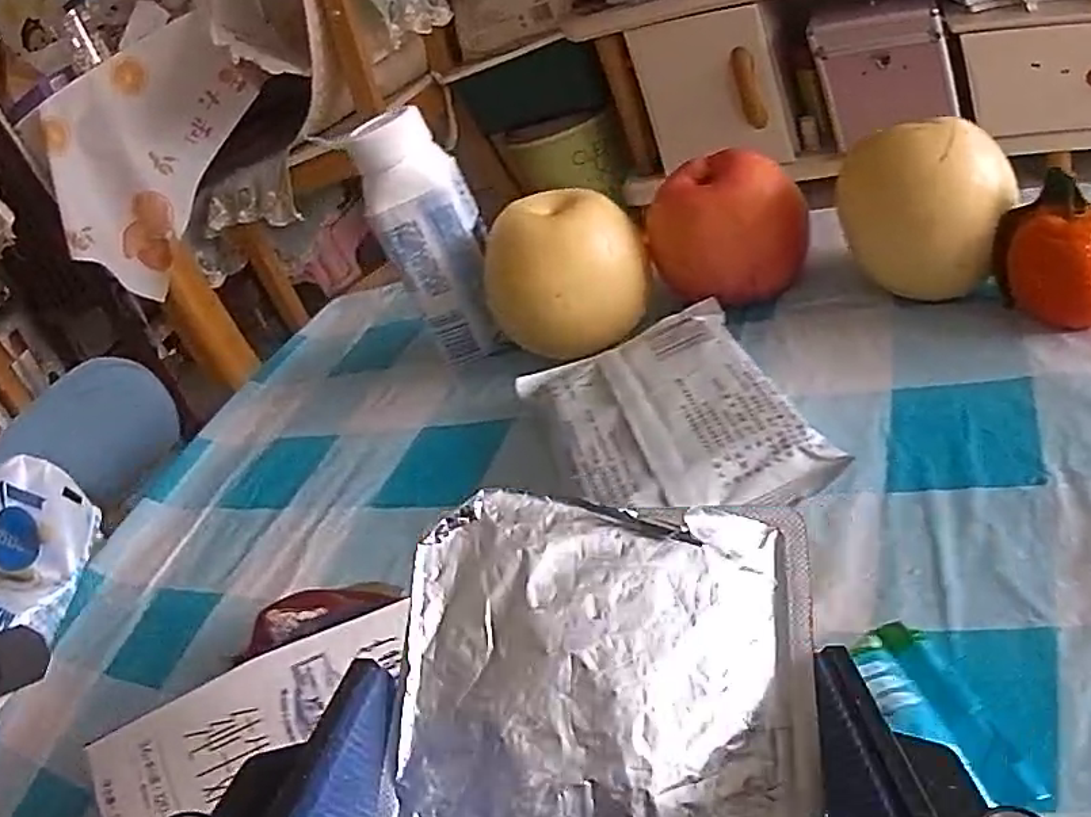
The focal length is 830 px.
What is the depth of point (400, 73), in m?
1.437
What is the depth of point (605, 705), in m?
0.113
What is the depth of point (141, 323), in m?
1.452
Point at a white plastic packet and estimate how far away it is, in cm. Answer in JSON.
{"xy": [667, 415], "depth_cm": 29.9}
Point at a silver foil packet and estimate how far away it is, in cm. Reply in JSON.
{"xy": [607, 690], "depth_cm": 11.4}
